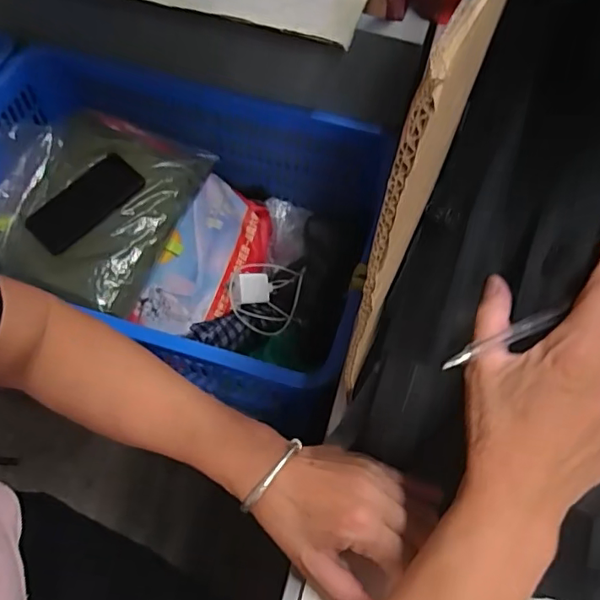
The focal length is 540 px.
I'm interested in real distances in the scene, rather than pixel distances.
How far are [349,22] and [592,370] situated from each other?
20.89 inches

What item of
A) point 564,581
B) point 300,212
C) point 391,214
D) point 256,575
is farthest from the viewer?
point 300,212

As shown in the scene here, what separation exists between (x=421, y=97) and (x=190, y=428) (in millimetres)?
294

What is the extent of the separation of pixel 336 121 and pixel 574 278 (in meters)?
0.54

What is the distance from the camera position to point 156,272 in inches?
32.79

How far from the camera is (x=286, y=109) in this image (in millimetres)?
781

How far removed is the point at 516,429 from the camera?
0.28m

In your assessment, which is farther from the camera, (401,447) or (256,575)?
(256,575)

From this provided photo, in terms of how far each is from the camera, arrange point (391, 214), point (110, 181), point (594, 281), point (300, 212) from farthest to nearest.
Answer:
point (300, 212) > point (110, 181) > point (594, 281) > point (391, 214)

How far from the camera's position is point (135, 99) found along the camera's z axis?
0.85 meters

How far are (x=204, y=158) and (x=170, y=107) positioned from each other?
0.10 meters

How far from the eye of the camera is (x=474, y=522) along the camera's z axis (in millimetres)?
262

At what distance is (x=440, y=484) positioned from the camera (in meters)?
0.36

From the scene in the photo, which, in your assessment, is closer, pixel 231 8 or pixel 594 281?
pixel 594 281

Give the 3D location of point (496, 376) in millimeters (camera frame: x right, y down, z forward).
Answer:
(108, 42, 293)

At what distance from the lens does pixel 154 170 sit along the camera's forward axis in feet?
2.72

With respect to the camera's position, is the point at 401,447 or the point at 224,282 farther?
the point at 224,282

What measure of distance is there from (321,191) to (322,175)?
0.04m

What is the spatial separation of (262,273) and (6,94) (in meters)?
0.46

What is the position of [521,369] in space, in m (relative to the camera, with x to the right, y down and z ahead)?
(0.119, 0.037, 0.288)

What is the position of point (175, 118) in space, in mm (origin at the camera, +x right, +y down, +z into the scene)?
(-196, -287, 865)

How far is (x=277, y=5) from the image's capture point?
0.66 meters

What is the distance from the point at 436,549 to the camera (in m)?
0.26
